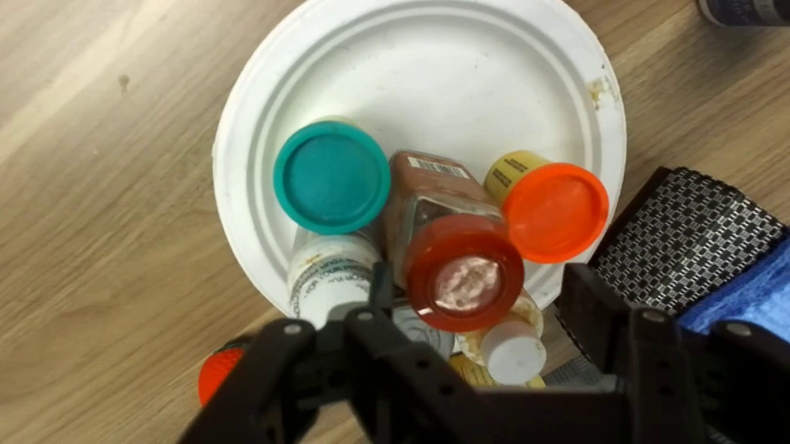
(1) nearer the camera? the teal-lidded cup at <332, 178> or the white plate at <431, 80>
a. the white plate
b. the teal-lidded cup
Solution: b
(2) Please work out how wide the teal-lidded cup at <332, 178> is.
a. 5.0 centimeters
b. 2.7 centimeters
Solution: a
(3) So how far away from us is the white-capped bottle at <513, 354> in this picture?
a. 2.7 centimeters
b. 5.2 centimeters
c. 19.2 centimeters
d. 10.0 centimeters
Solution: c
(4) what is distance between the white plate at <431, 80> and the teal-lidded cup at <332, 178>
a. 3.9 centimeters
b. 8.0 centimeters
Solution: b
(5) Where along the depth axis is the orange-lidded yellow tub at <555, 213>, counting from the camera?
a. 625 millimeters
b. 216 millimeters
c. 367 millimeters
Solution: b
